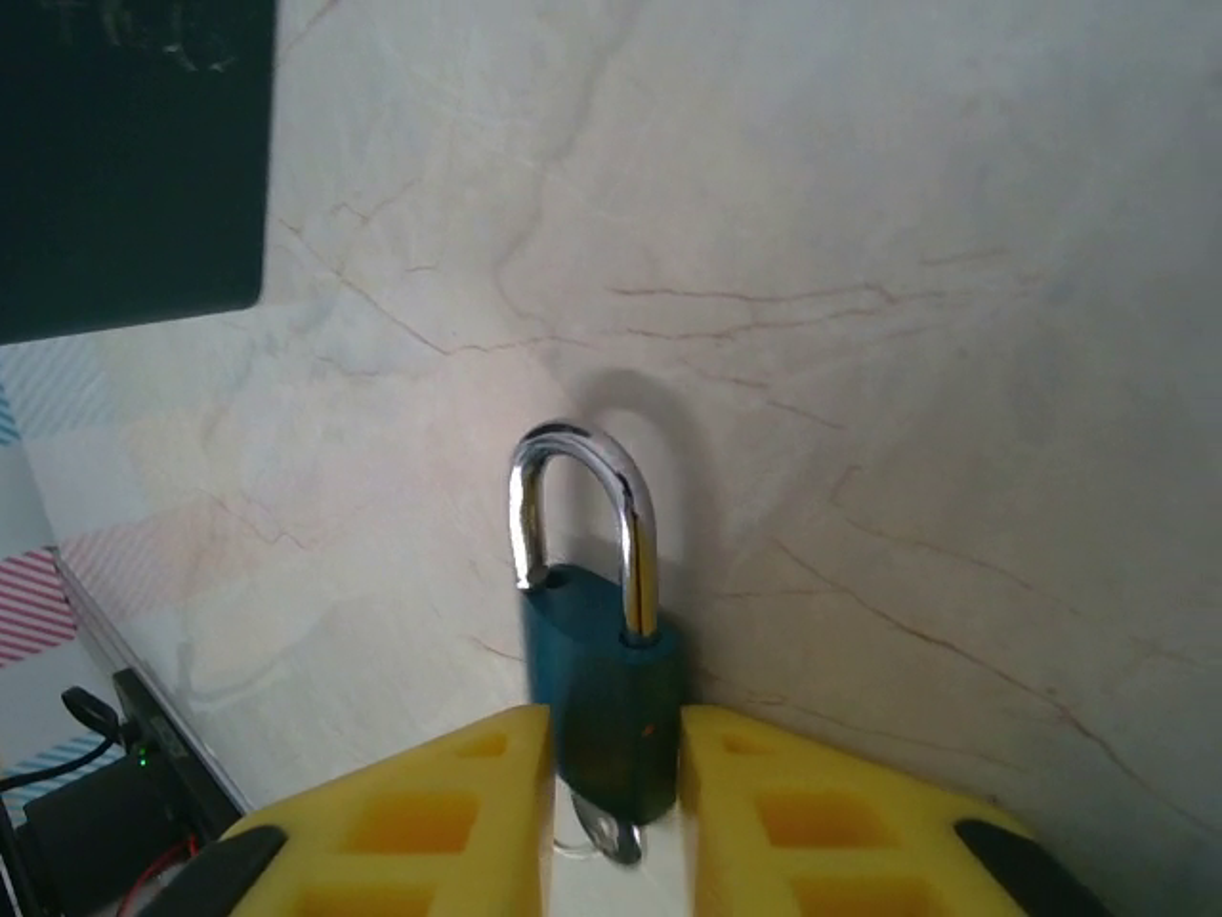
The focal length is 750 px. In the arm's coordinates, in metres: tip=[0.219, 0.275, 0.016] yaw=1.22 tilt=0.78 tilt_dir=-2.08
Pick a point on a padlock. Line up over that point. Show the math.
Padlock: at (596, 669)
Spot straight below the gripper: (614, 744)
Gap right in the picture: about 0.000 m
Gap up in the picture: about 0.014 m
Picture right, in the arm's axes = (cos(yaw), sin(yaw)) = (cos(1.22), sin(1.22)) = (0.344, 0.939)
Picture up, in the arm's axes = (-sin(yaw), cos(yaw)) = (-0.939, 0.344)
Move = gap right * picture right + gap up * picture up = 0.000 * (0.344, 0.939) + 0.014 * (-0.939, 0.344) = (-0.013, 0.005) m
Goal = tip + move = (0.219, 0.275) + (-0.013, 0.005) = (0.206, 0.280) m
Distance to move = sqrt((-0.013)^2 + 0.005^2) = 0.014 m
Lined up to begin with (within 0.02 m)? 0.014 < 0.02, so yes
